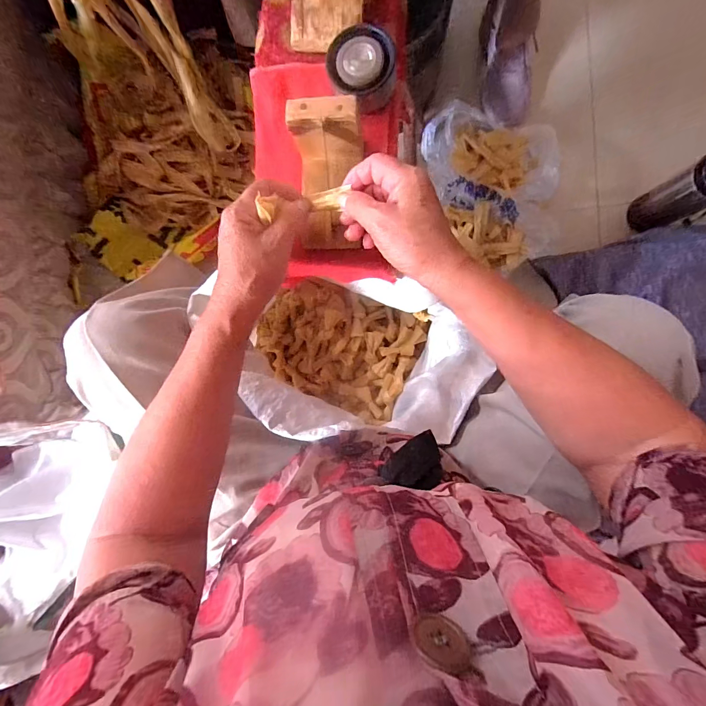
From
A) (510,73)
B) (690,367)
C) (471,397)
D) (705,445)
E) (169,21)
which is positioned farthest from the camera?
(510,73)

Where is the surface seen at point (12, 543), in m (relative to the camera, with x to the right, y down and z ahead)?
(-0.765, 0.428, 0.837)

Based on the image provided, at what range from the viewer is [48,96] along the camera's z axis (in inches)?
27.61

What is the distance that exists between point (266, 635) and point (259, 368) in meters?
0.38

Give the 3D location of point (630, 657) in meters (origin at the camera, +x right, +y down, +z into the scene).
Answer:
(0.129, 0.141, 0.173)

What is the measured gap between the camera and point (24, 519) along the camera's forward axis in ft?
2.80

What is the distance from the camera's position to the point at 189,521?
30.2 centimetres

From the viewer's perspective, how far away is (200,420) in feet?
1.00

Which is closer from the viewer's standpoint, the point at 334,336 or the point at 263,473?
the point at 263,473

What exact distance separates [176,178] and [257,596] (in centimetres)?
80.0

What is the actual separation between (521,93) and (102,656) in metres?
0.95

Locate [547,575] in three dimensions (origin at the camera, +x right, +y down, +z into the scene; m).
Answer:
(0.112, 0.129, 0.216)

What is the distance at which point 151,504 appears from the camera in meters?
0.28

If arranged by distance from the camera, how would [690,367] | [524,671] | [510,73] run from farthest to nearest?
[510,73], [690,367], [524,671]

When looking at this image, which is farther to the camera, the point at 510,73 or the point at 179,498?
the point at 510,73

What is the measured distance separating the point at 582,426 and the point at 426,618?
0.19 metres

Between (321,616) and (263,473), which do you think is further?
(263,473)

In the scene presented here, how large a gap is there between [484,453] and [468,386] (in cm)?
7.7

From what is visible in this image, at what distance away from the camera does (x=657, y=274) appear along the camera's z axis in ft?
1.81

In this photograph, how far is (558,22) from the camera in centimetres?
75.3

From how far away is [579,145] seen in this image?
2.400 feet

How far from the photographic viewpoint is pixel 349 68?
33.7 cm
